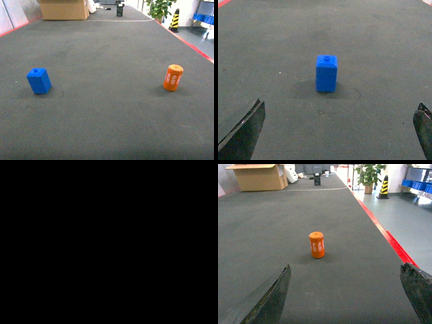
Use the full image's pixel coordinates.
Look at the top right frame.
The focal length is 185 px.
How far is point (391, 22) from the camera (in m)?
0.875
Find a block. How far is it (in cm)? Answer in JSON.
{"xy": [326, 73], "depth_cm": 38.9}
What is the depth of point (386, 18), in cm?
92.1
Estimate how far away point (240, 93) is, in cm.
40.0
